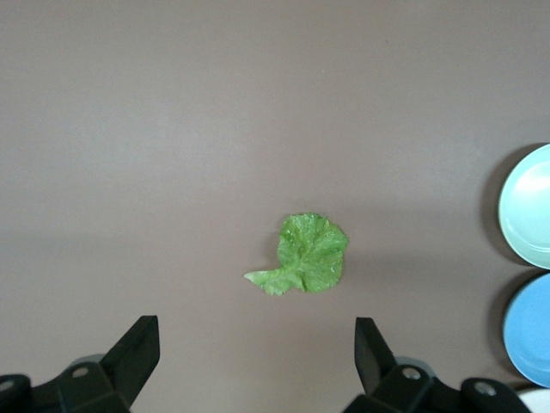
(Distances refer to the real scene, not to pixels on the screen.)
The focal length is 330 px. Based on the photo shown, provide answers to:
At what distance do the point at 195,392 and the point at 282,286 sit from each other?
9.51 inches

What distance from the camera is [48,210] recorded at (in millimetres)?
534

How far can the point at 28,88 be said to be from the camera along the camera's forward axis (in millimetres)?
515

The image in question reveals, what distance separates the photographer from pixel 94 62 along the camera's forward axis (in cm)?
51.1

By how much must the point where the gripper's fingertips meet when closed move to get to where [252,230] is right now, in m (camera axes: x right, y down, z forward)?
(-0.031, -0.030, 0.372)

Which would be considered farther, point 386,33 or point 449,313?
point 449,313

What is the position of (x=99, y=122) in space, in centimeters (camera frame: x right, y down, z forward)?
(-28.0, -13.8, 52.0)

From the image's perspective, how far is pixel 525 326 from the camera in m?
0.543

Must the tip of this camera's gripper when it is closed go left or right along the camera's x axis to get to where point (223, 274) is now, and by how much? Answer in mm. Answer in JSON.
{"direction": "left", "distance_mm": 78}

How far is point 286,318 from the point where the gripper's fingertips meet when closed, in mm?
405

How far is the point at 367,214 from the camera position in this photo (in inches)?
21.00

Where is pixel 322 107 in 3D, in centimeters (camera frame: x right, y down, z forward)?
(7.0, -16.0, 51.6)

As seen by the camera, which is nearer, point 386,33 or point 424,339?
point 386,33

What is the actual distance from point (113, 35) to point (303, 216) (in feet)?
1.324

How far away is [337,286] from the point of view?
21.48 inches

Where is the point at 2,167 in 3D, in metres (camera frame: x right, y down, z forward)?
(-0.440, -0.068, 0.528)

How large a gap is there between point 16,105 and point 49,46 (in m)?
0.105

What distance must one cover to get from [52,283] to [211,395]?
0.325m

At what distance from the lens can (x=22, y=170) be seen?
528 mm

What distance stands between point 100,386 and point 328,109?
19.18 inches

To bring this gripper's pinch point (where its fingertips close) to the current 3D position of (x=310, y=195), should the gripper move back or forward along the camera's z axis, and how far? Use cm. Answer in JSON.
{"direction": "forward", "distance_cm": 36.6}

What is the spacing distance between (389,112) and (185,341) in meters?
0.498

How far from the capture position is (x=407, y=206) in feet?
1.744

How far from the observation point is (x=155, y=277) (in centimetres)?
54.5
